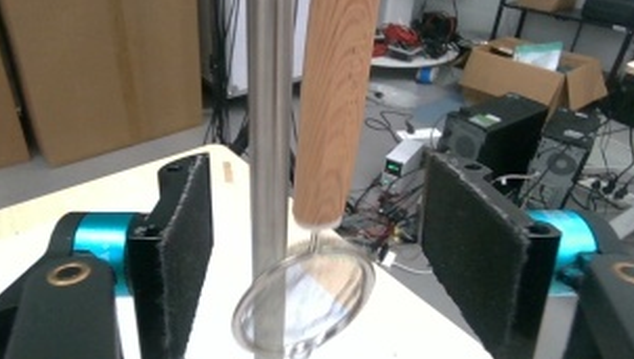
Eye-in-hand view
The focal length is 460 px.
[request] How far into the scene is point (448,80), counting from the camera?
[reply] 10.2 feet from the camera.
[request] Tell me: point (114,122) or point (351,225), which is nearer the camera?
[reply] Point (351,225).
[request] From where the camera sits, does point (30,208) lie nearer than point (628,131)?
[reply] yes
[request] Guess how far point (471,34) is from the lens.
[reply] It's roughly 11.4 feet from the lens.
